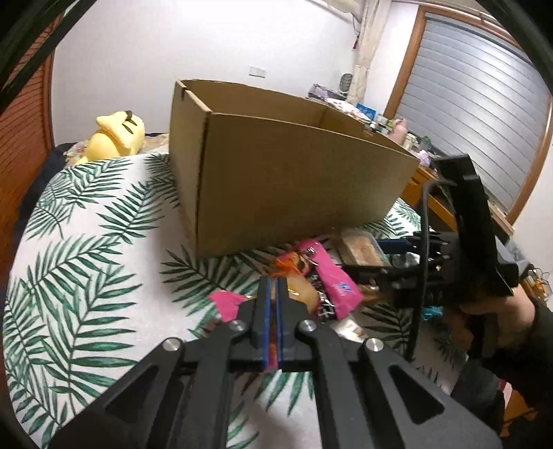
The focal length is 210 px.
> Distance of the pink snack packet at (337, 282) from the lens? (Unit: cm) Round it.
Maybe 16 cm.
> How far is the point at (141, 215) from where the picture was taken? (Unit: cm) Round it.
19 cm or so.
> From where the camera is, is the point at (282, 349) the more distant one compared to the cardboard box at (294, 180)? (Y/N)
N
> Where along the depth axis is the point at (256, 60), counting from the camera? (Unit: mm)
Maybe 1486 mm.
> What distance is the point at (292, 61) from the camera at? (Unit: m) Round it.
Estimated at 1.62 m.
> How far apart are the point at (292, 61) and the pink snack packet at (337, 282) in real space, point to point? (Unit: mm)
~2253 mm
